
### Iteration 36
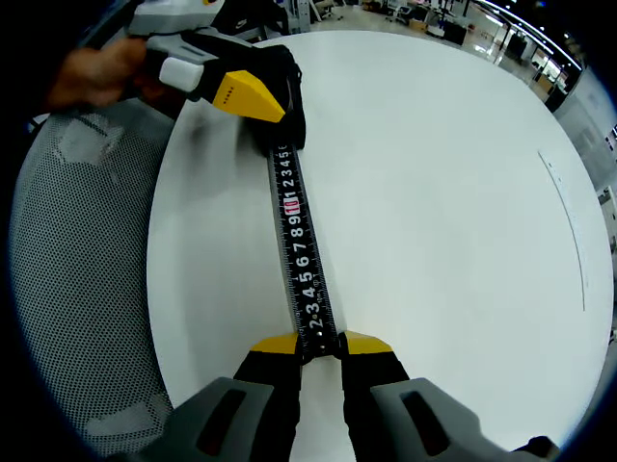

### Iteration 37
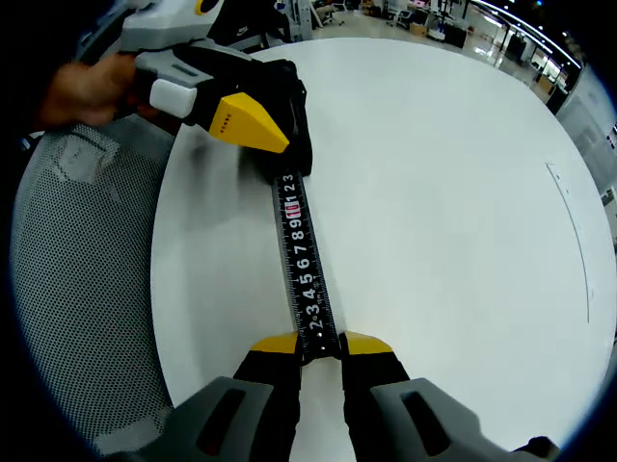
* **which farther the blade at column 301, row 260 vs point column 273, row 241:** Point column 273, row 241.
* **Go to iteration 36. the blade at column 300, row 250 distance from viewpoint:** 0.13 meters.
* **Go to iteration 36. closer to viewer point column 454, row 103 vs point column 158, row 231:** Point column 158, row 231.
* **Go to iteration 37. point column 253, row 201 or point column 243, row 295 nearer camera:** Point column 243, row 295.
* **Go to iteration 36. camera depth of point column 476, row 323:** 0.12 meters.
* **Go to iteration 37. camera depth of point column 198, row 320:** 0.13 meters.
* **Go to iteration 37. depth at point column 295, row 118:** 0.12 meters.
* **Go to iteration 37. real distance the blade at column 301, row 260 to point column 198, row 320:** 0.10 meters.
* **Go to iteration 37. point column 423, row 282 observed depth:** 0.13 meters.
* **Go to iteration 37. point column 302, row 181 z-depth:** 0.15 meters.
